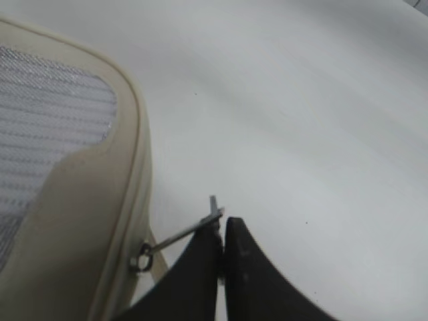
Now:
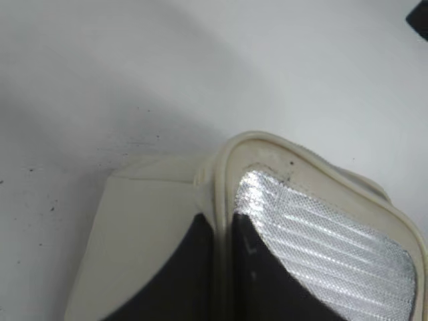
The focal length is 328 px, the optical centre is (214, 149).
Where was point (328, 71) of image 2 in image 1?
[277, 127]
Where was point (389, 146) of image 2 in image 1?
[354, 215]
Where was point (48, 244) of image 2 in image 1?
out of view
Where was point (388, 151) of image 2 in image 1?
[353, 220]
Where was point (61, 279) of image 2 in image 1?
out of view
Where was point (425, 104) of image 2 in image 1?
[413, 177]
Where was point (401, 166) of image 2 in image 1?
[371, 242]
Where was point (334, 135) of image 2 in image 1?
[275, 190]
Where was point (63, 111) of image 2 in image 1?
out of view
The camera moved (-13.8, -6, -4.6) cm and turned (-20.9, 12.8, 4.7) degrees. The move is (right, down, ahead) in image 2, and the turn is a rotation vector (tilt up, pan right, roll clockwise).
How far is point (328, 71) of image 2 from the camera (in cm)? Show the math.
In image 1: (277, 127)
Lens distortion: small
Corrected for the turn = (277, 127) rotated by (20.9, -12.8, -4.7) degrees = (197, -3)
Disparity in x = 197 - 328 = -131 px
Pixels from centre = 197 - 214 = -17 px
Depth = (focal length * move right - pixels from centre * move ahead) / disparity = (328 * (-13.8) - (-17) * (-4.6)) / (-131) = (-4526.4 - 78.2) / (-131) = -4604.6 / (-131) = 35.1 cm
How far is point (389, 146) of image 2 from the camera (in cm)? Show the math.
In image 1: (354, 215)
Lens distortion: small
Corrected for the turn = (354, 215) rotated by (20.9, -12.8, -4.7) degrees = (273, 85)
Disparity in x = 273 - 389 = -116 px
Pixels from centre = 273 - 214 = 59 px
Depth = (focal length * move right - pixels from centre * move ahead) / disparity = (328 * (-13.8) - 59 * (-4.6)) / (-116) = (-4526.4 - (-271.4)) / (-116) = -4255 / (-116) = 36.7 cm
